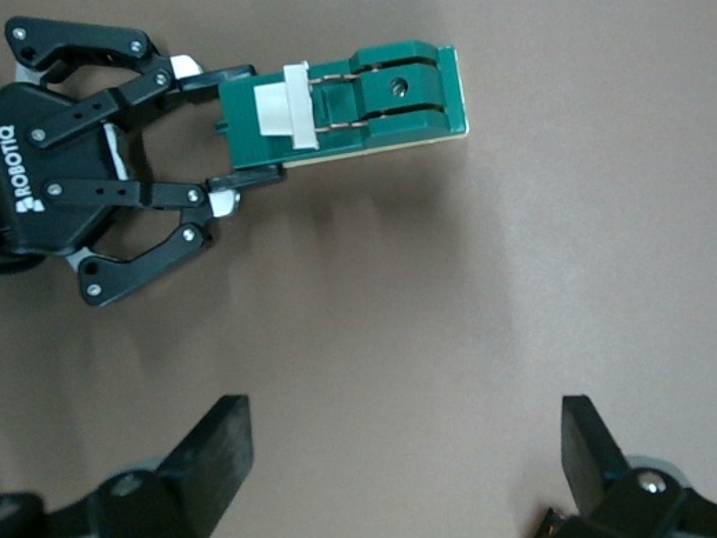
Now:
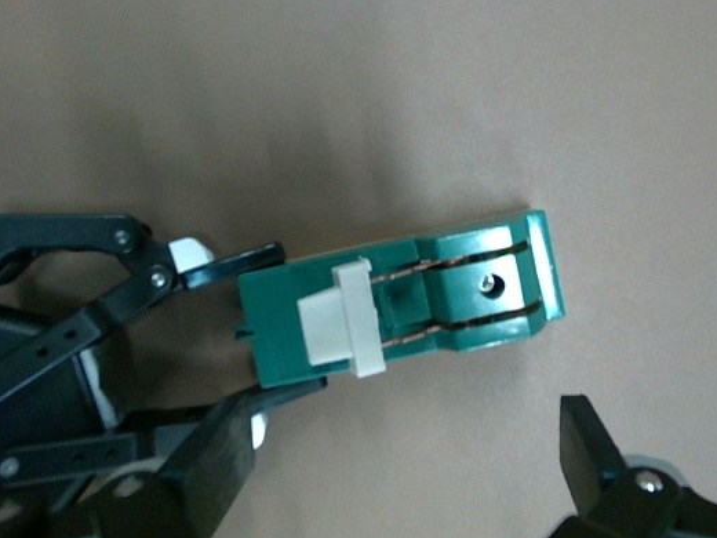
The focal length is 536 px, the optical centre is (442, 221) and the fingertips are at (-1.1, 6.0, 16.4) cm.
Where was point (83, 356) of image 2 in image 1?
[106, 127]
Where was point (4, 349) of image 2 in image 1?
[52, 111]
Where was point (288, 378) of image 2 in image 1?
[252, 161]
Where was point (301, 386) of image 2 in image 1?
[262, 171]
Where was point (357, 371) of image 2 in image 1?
[295, 144]
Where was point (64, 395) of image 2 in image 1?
[92, 150]
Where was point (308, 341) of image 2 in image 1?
[260, 117]
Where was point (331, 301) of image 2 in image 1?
[278, 89]
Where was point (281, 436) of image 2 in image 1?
[252, 225]
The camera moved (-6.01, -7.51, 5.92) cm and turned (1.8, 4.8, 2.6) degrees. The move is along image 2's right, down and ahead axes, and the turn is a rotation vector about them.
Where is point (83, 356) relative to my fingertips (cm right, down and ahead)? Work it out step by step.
Same point in image 1: (106, 127)
Lens distortion: small
Corrected for the turn = (106, 127) rotated by (-1.8, -4.8, -2.6) degrees = (38, 156)
Shift in y = 156 - 356 = -200 px
Pixels from centre = 156 - 221 = -65 px
Depth = (focal length · move down - pixels from centre · move ahead) / shift = (536 · (-7.51) - (-65) · 5.92) / (-200) = (-4025.36 - (-384.8)) / (-200) = -3640.56 / (-200) = 18.2 cm
Right of the camera ≈ -12.4 cm
Down from the camera ≈ 4.7 cm
From the fingertips = (right, down, depth) - fingertips = (-12.4, 4.7, 18.2) - (-1.1, 6.0, 16.4) = (-11.3, -1.3, 1.8) cm
Would closing now pinch that exact spot? no
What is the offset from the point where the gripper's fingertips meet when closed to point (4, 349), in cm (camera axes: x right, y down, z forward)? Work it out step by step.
Same point in image 1: (52, 111)
Lens distortion: small
Corrected for the turn = (52, 111) rotated by (-1.8, -4.8, -2.6) degrees = (-23, 141)
Shift in y = 141 - 349 = -208 px
Pixels from centre = 141 - 221 = -80 px
Depth = (focal length · move down - pixels from centre · move ahead) / shift = (536 · (-7.51) - (-80) · 5.92) / (-208) = (-4025.36 - (-473.6)) / (-208) = -3551.76 / (-208) = 17.1 cm
Right of the camera = (x - centre x) · depth / focal length = (4 - 442) · 17.1 / 536 = -14.0 cm
Down from the camera = (y - centre y) · depth / focal length = (349 - 221) · 17.1 / 536 = 4.1 cm
From the fingertips = (right, down, depth) - fingertips = (-14.0, 4.1, 17.1) - (-1.1, 6.0, 16.4) = (-12.9, -1.9, 0.7) cm
Would closing now pinch that exact spot? no
